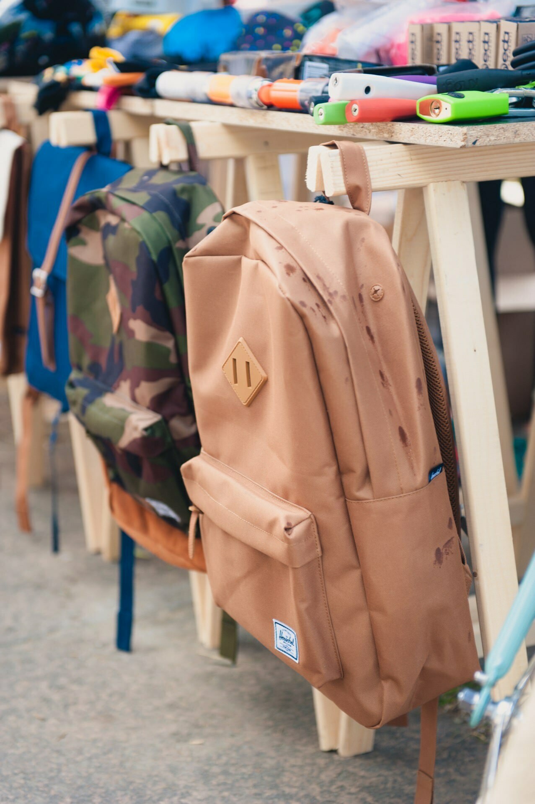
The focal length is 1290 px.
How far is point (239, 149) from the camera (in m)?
1.51
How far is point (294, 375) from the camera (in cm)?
115.3
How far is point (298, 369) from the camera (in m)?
1.15
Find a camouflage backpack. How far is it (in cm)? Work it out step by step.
Location: (137, 346)
Endpoints: (130, 172), (153, 552)
Apparent size = √((153 - 130)² + (552 - 172)²) = 381 px
Physical size ≈ 43.0 cm
Depth = focal length × physical size / apparent size = 1290 × 43.0 / 381 = 145.6 cm
